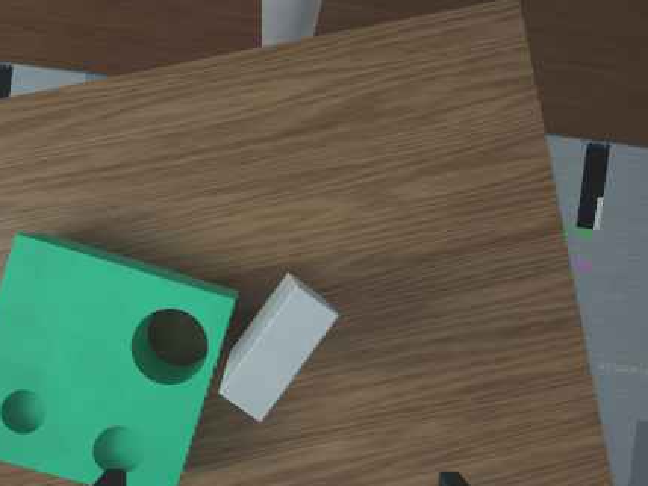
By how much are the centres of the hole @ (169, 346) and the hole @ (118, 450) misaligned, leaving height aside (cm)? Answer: 7
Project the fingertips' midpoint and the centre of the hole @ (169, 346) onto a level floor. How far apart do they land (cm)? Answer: 6
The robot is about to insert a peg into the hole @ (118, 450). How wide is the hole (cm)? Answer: 3
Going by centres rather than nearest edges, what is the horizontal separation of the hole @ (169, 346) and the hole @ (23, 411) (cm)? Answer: 9
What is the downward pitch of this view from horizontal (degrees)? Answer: 83
